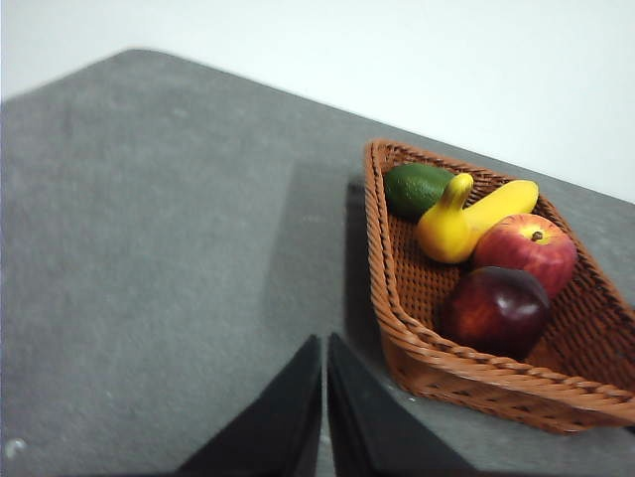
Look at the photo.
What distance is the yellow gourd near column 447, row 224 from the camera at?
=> around 33.0 centimetres
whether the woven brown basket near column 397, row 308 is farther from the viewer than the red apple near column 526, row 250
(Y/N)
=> N
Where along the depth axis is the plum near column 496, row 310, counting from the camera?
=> around 26.7 centimetres
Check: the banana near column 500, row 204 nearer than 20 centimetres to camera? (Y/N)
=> N
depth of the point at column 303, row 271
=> around 34.1 centimetres
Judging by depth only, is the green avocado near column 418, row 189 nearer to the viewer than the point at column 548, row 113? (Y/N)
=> Y
